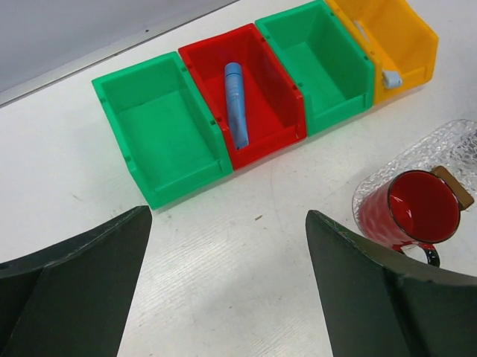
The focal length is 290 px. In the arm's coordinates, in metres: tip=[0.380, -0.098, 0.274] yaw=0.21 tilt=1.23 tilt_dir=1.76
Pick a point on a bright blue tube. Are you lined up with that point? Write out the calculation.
Bright blue tube: at (234, 81)
Spot straight below the gripper: (223, 259)
Error right in the picture ≈ 0.008 m
Error up in the picture ≈ 0.259 m
Picture right, in the arm's axes = (cos(yaw), sin(yaw)) = (cos(0.21), sin(0.21)) = (0.978, 0.208)
Picture up, in the arm's axes = (-sin(yaw), cos(yaw)) = (-0.208, 0.978)
Move = error right * picture right + error up * picture up = 0.008 * (0.978, 0.208) + 0.259 * (-0.208, 0.978) = (-0.046, 0.255) m
Goal = tip + move = (0.380, -0.098) + (-0.046, 0.255) = (0.334, 0.157) m
Distance to move = sqrt((-0.046)^2 + 0.255^2) = 0.259 m
Lined up (within 0.02 m)? 0.259 >= 0.02, so no
